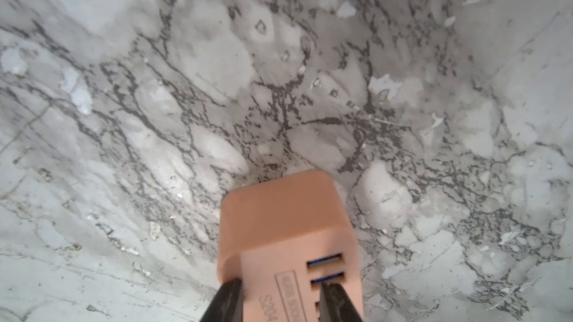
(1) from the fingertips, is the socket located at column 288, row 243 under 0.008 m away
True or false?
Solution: False.
